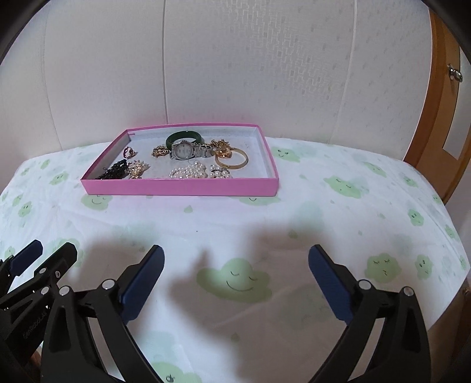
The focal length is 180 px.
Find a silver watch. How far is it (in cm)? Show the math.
Pixel: (184, 149)
Edge pixels: (170, 149), (212, 149)
Span in the image = 212 - 170 = 42 px
Real span ~ 7.0 cm
Depth = focal length * real span / span in the image = 180 * 7.0 / 42 = 30.0 cm
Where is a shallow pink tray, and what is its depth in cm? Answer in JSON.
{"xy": [259, 186], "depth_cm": 22.1}
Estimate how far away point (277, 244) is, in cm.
18.2
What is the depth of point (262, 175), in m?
0.267
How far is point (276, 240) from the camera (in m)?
0.186
